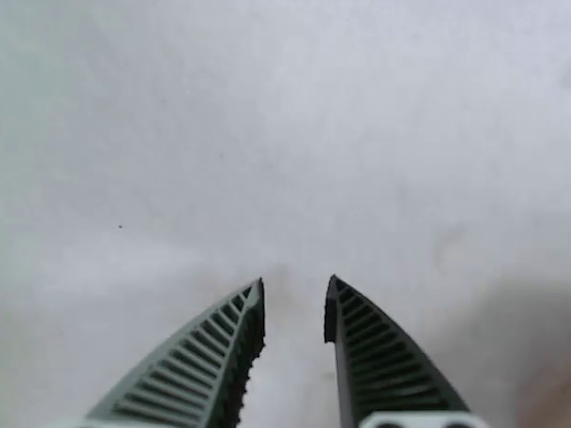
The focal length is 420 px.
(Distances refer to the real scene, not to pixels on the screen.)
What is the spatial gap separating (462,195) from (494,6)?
0.056 metres

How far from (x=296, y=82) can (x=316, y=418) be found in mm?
111

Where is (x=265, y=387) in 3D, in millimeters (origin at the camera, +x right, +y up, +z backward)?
(-7, -58, -143)

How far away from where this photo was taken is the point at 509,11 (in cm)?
12.6

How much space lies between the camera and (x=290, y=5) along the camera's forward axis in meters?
0.123

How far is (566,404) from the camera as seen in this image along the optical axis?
14.9 centimetres

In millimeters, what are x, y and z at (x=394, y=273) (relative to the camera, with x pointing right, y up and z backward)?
(36, -19, -138)

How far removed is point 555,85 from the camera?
130mm

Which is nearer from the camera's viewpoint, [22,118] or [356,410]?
[356,410]

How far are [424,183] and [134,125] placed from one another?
90 millimetres

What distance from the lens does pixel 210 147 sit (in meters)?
0.129

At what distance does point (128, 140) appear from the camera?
0.127 m

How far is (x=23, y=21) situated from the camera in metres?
0.121

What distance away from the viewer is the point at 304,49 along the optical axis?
0.410 ft

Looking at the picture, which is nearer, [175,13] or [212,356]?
[212,356]

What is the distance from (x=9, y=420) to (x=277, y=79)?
0.142 m

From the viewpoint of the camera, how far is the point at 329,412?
146 mm

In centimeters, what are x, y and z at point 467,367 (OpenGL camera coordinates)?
(6.2, -5.2, -14.5)

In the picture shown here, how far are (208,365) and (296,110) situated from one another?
7.6 centimetres

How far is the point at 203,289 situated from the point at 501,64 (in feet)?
0.376

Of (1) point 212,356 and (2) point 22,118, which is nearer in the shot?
(1) point 212,356
